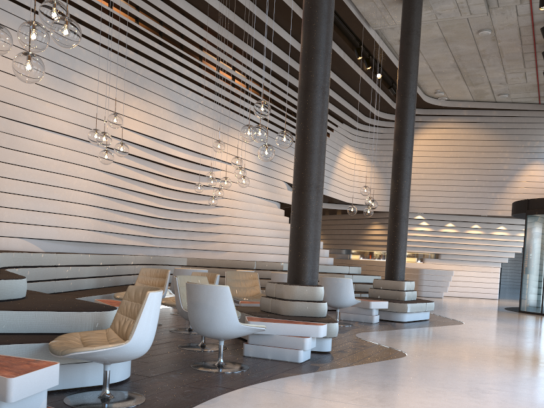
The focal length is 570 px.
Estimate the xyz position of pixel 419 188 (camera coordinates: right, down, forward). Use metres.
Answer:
(4.73, -0.50, 18.44)

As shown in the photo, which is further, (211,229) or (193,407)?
(211,229)

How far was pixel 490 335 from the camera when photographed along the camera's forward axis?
28.1 ft

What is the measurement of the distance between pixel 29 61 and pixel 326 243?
18968mm

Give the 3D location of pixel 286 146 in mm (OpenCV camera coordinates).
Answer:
(136, -536, 5538)

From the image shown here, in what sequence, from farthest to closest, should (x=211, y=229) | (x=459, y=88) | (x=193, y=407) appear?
1. (x=459, y=88)
2. (x=211, y=229)
3. (x=193, y=407)

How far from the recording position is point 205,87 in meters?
11.2

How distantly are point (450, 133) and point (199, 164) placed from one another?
10.2m

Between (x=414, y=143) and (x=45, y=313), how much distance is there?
1610 cm

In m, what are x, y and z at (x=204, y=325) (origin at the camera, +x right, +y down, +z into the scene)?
(-0.58, 1.04, 4.82)

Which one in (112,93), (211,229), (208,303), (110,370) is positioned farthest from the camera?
(211,229)

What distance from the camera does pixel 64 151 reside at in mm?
7969

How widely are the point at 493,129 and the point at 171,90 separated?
11.8 m

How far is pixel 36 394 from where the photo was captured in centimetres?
294

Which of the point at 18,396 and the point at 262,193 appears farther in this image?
the point at 262,193

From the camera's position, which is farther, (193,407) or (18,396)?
(193,407)

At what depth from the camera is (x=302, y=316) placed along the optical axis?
21.0 ft

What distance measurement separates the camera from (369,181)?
61.6 ft

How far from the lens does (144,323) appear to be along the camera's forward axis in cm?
361

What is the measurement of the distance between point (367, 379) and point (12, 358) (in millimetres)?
2883

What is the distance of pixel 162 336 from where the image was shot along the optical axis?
6673 mm

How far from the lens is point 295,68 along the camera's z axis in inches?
540

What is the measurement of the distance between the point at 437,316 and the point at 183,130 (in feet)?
20.5
